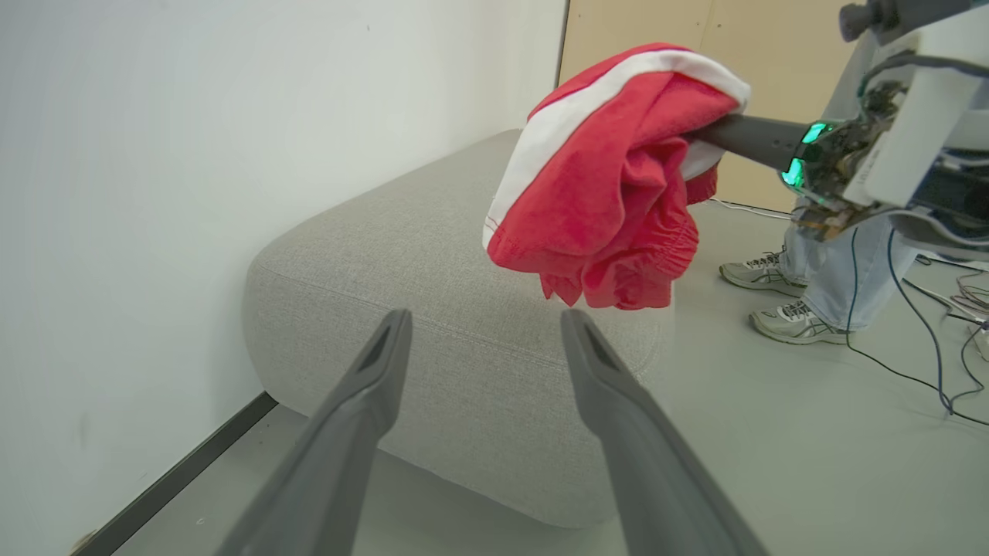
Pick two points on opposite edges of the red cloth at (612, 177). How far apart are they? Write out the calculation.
Real size ≈ 14.4 cm
Opposite edges: (565, 301), (664, 44)
Size in pixels = √((664 − 565)² + (301 − 44)²) = 275 px
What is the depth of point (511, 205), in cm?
19.2
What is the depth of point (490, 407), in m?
0.383
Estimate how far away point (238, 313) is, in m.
0.559
